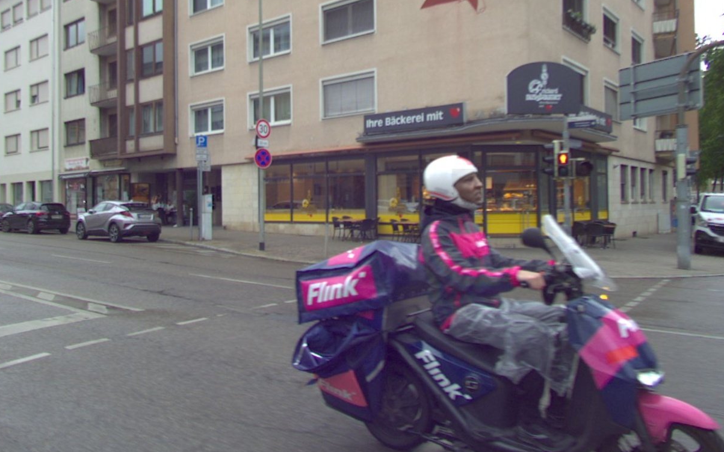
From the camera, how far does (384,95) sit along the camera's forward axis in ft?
68.5

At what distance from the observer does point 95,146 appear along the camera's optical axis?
31460 millimetres

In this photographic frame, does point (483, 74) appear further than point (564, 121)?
Yes

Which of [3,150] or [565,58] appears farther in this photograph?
[3,150]

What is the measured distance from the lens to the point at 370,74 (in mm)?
21357

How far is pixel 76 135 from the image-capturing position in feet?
112

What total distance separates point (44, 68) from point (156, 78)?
12.8 m

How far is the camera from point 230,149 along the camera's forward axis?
84.3ft

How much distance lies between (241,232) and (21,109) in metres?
23.1

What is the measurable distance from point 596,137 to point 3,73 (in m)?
38.4

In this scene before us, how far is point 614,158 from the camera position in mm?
25311

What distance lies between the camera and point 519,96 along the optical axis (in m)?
16.8

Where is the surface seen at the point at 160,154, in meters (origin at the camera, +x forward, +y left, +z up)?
(27.76, 9.68, 3.33)

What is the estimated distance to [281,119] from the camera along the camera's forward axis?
80.1ft

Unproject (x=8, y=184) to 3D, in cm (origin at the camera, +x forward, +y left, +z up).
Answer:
(3923, 2459, 271)

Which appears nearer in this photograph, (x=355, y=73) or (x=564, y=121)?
(x=564, y=121)

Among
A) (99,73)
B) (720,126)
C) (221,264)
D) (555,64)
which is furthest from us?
(720,126)

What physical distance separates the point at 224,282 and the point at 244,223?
15.1 metres

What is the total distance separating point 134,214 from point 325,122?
25.6 ft

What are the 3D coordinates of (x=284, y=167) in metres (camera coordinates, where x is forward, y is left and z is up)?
(26.02, 3.43, 2.49)

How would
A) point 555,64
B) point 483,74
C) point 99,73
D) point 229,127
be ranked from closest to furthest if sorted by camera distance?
point 555,64
point 483,74
point 229,127
point 99,73

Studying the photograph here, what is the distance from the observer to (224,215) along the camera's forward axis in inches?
1032

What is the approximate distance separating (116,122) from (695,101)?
25403mm
